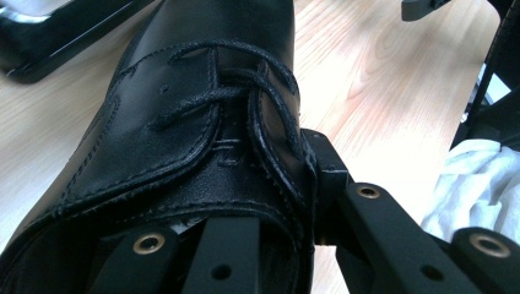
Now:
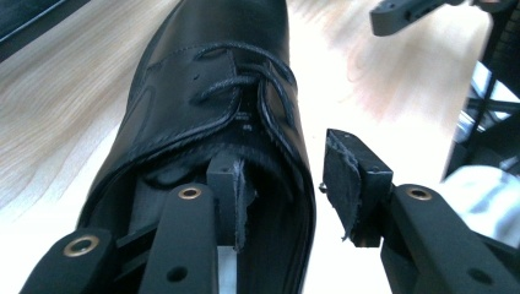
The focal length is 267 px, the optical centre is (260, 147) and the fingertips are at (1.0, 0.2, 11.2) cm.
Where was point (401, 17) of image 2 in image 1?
[427, 4]
